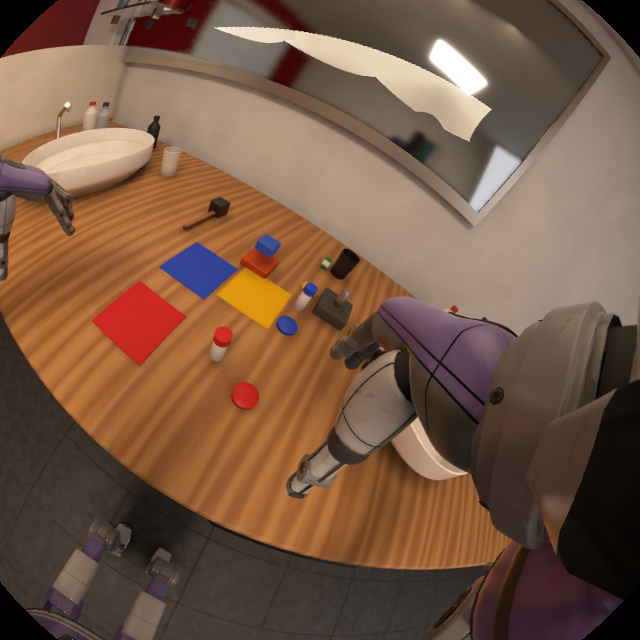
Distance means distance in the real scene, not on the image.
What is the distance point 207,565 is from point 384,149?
1872 mm

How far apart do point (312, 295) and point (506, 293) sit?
37.76 inches

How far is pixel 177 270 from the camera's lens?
489 millimetres

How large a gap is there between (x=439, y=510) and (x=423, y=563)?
0.14 m

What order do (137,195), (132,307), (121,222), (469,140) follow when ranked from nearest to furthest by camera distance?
(132,307), (121,222), (137,195), (469,140)

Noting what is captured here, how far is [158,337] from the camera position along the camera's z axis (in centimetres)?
38.4

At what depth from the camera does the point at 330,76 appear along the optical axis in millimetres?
591

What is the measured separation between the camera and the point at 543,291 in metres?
0.85

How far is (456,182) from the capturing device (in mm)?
717

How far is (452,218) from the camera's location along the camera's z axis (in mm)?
838

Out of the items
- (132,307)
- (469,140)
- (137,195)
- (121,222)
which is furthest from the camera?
(469,140)

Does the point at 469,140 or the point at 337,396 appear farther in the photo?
the point at 469,140

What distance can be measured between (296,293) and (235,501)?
49.9cm

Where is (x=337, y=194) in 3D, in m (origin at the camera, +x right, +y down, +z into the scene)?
(0.071, -0.511, 0.926)

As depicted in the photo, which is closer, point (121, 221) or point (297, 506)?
point (297, 506)

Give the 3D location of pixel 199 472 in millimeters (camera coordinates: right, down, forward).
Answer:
(-181, 229, 295)

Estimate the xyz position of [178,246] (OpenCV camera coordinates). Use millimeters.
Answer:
(-353, -183, 535)

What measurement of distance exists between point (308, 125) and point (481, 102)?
663 mm

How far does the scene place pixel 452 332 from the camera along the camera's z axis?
0.07 m

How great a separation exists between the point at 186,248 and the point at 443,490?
0.89m

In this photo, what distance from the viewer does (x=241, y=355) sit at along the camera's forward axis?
18.12 inches

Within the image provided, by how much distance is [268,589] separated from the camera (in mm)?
674
